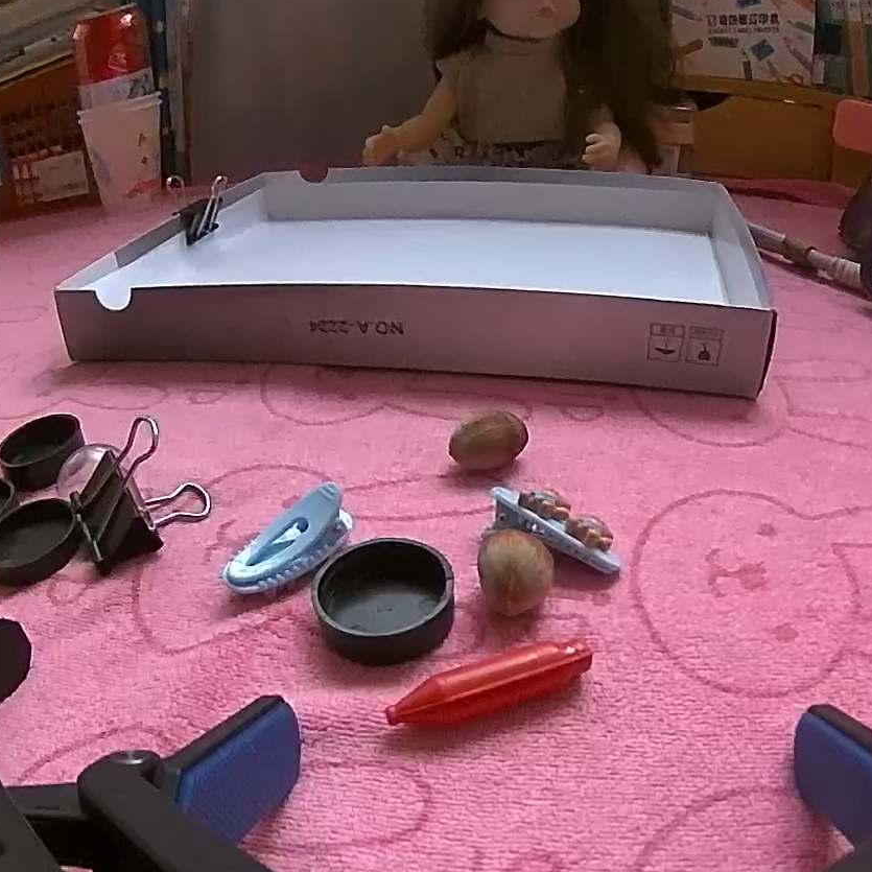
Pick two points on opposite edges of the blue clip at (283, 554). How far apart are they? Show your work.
Real size ~ 3.5 cm
Endpoints: (238, 595), (342, 502)
Size in the image = sqrt((342 - 238)**2 + (595 - 502)**2) = 140 px
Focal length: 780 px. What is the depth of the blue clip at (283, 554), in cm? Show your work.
Depth = focal length * real size / size in the image = 780 * 3.5 / 140 = 19.5 cm
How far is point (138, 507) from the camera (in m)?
0.193
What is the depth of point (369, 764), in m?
0.150
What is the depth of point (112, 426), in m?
0.253
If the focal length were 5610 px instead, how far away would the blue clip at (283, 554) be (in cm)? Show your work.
Depth = focal length * real size / size in the image = 5610 * 3.5 / 140 = 140.2 cm
